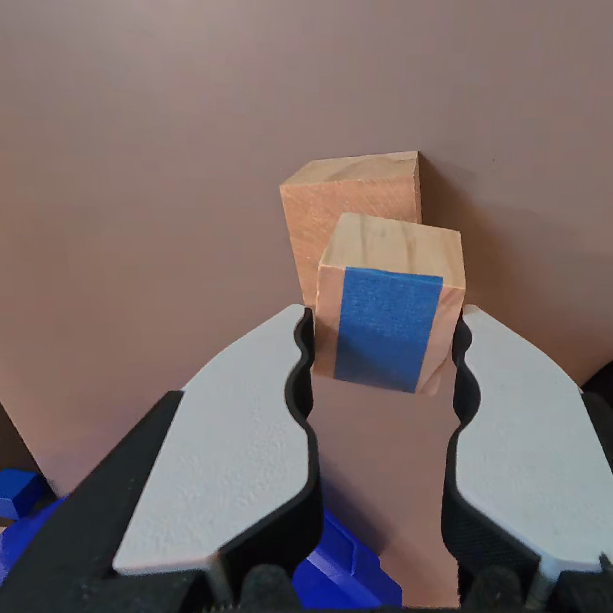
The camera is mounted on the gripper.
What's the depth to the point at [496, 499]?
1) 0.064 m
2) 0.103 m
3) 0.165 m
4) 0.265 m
1
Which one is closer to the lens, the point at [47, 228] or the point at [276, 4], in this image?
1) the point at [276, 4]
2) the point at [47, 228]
1
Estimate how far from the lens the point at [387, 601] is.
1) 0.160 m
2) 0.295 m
2
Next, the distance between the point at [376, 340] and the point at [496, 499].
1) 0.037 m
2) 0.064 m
2
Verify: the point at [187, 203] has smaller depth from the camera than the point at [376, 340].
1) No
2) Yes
1
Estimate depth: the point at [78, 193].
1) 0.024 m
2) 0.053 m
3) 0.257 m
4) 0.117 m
3
